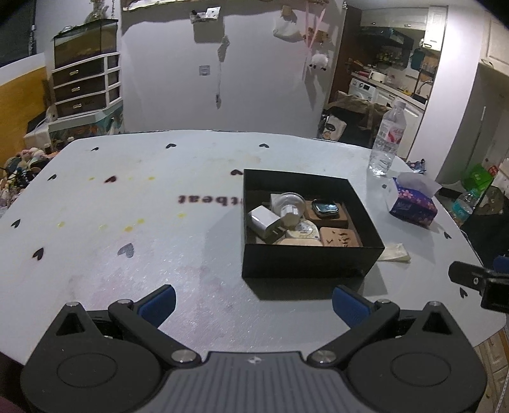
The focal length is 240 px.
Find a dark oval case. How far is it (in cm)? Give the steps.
Location: (324, 207)
Endpoints: (311, 207), (339, 211)
Span in the image = √((339 − 311)² + (211 − 207)²) = 28 px
Real span ≈ 5.0 cm
Depth = focal length × real span ÷ span in the image = 240 × 5.0 ÷ 28 = 42.9 cm
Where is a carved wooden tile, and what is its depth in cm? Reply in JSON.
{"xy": [339, 237], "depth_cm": 36.7}
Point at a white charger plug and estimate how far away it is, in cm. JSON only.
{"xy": [266, 222], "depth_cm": 36.5}
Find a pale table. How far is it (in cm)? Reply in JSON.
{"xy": [159, 222], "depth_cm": 38.2}
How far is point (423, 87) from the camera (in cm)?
167.5
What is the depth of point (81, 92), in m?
0.76
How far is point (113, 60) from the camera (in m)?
0.80
